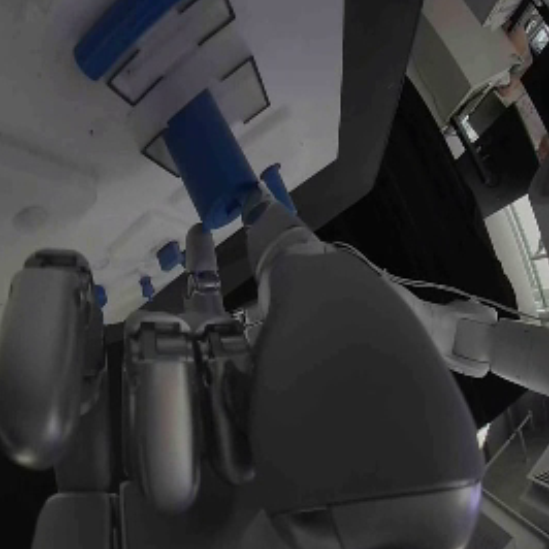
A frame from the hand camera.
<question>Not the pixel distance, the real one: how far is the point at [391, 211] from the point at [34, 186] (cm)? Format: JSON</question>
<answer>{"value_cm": 137.6}</answer>
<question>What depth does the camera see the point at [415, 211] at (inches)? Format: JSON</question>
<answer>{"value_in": 49.2}</answer>
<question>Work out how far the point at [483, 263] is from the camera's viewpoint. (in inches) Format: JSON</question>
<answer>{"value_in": 43.4}</answer>
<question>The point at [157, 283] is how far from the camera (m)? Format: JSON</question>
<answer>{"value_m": 0.341}</answer>
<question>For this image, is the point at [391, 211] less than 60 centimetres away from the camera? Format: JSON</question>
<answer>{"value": false}</answer>
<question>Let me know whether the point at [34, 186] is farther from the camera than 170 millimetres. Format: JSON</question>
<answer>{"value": false}</answer>
